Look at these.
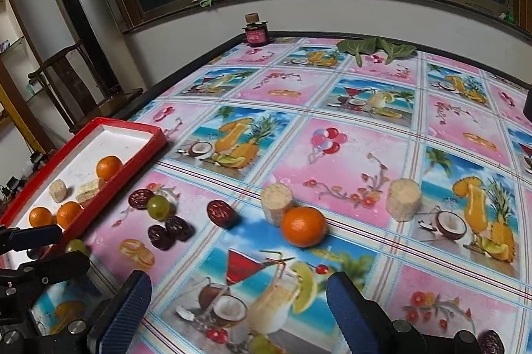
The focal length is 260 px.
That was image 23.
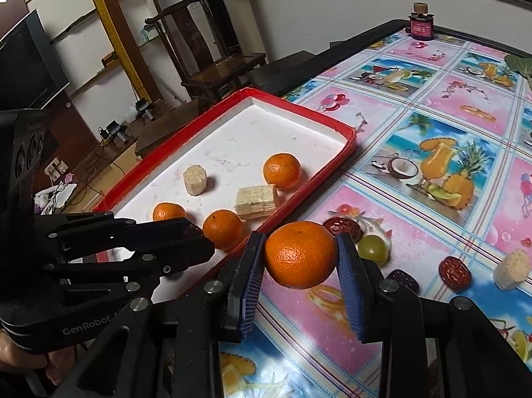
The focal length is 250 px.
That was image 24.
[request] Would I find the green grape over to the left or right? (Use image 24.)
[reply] right
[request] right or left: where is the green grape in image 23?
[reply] left
